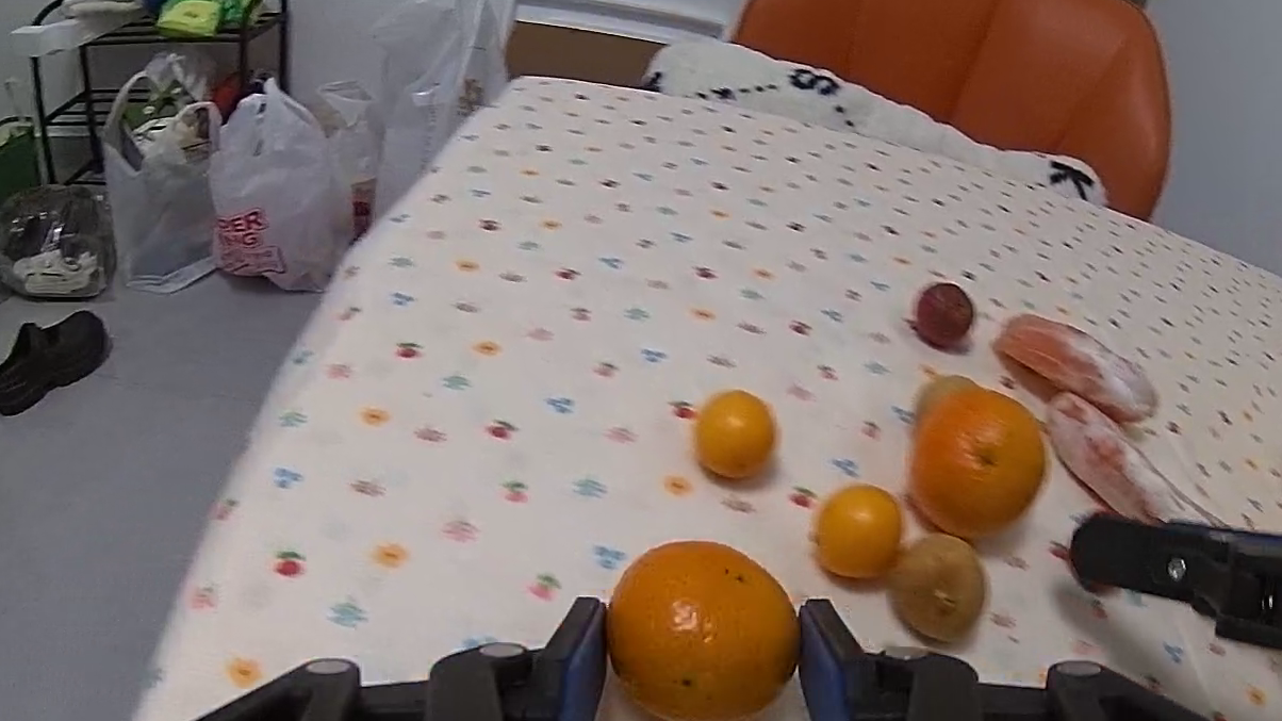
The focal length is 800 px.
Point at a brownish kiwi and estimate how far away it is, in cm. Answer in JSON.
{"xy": [937, 585], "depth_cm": 19.1}
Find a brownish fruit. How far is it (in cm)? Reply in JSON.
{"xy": [942, 315], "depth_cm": 30.3}
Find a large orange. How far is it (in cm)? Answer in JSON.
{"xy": [701, 623], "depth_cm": 13.9}
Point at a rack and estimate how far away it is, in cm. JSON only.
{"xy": [268, 13], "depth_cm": 133.1}
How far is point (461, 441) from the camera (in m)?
0.22
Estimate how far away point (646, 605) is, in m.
0.14
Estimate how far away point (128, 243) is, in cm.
122.9
